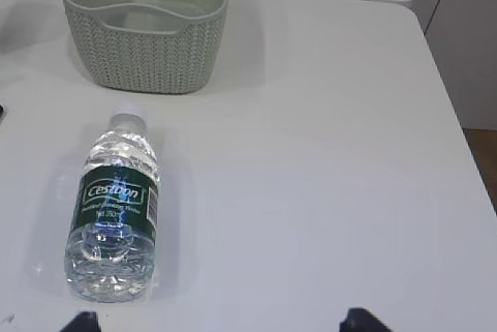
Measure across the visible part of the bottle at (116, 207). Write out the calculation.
Real size: about 5.7 cm
Edge pixels: (76, 205), (157, 210)
Size in the image = sqrt((157 - 76)^2 + (210 - 205)^2) = 81 px
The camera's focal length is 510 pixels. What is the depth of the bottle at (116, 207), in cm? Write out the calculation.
Distance = focal length * real size / size in the image = 510 * 5.7 / 81 = 35.9 cm
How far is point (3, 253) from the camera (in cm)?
38.3
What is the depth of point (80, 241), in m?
0.334
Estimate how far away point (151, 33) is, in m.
0.448
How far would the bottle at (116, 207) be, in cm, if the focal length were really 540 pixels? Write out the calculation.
Distance = focal length * real size / size in the image = 540 * 5.7 / 81 = 38.0 cm
